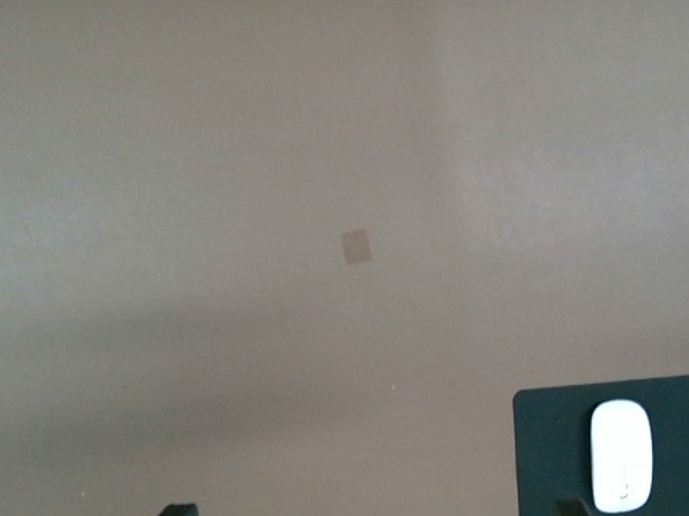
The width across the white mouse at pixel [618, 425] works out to 5.9 cm.
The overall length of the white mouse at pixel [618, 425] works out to 11.4 cm.
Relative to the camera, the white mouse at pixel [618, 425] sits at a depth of 58.1 cm.
